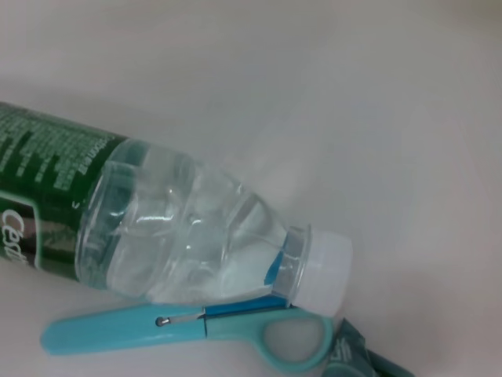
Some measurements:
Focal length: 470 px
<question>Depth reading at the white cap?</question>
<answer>179 millimetres</answer>
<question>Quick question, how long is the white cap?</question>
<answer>31 millimetres</answer>
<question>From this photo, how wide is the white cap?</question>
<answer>18 millimetres</answer>
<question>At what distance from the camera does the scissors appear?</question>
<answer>203 millimetres</answer>
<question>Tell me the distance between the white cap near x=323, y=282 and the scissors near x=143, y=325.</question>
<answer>80 millimetres</answer>
